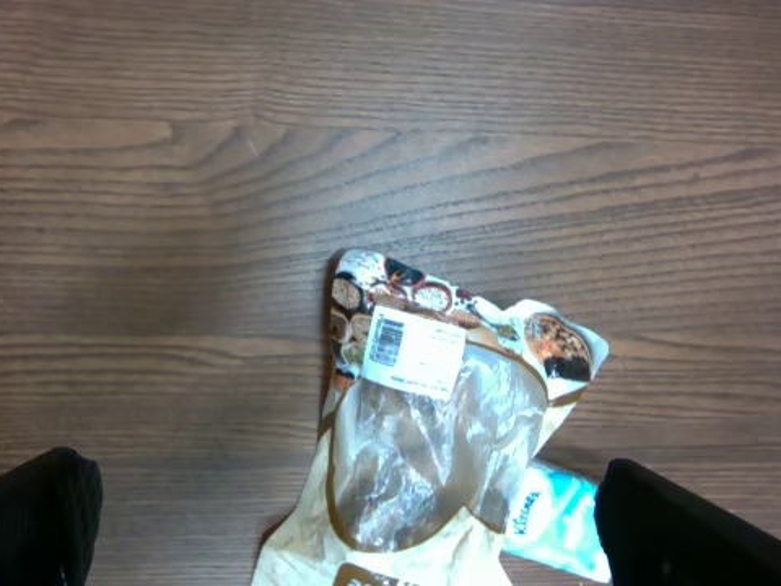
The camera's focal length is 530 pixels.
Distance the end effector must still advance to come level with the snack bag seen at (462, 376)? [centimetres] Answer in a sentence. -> For the fingertips to be even with the snack bag seen at (462, 376), the arm must advance 15.5 cm.
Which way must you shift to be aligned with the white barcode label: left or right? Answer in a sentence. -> Aligning the TCP with the white barcode label requires a shift to the right.
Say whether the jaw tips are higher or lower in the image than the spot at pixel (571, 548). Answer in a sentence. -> The jaw tips are higher in the image.
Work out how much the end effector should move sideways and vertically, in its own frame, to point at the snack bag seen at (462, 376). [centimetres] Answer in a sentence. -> It's 6.1 cm to the right and 8.5 cm down in the gripper's frame.
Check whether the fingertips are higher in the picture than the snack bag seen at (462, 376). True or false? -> False.
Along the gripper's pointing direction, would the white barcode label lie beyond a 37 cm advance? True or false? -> False.
